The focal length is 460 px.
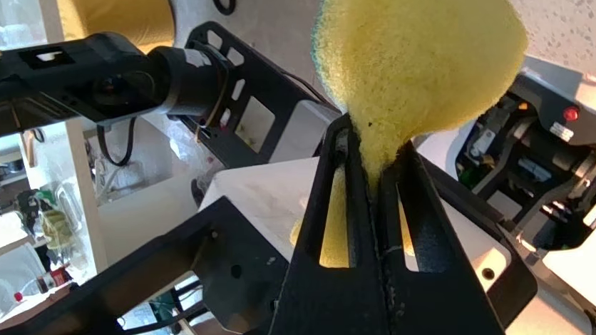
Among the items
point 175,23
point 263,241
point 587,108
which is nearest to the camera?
point 263,241

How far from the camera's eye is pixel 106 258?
1.54m

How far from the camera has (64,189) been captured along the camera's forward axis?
4.791 ft

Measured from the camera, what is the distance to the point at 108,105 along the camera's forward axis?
0.49 meters

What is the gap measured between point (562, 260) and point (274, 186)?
92.5 centimetres

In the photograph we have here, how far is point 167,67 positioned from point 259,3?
139.0 cm

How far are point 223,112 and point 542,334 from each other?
0.44 meters

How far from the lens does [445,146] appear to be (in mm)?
1116

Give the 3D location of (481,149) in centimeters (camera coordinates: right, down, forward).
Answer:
(43.1, -4.3, 106.2)

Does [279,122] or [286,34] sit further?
[286,34]

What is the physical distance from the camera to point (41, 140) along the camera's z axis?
149.9cm

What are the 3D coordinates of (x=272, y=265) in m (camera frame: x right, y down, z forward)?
(-0.014, 0.055, 0.263)

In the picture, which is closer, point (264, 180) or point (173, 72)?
point (264, 180)

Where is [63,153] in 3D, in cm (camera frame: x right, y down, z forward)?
(-67.5, -4.2, 136.5)

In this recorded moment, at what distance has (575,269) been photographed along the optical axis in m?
0.98

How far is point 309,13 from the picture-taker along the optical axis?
165.2cm

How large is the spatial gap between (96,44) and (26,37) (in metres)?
0.89

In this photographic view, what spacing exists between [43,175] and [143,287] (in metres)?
1.57

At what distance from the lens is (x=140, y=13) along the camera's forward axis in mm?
2117

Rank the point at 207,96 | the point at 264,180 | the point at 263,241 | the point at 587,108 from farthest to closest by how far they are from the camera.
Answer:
the point at 587,108 → the point at 207,96 → the point at 264,180 → the point at 263,241

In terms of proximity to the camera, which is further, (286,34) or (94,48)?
(286,34)

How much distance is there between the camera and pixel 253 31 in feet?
6.26

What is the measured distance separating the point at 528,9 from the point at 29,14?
1.19 meters
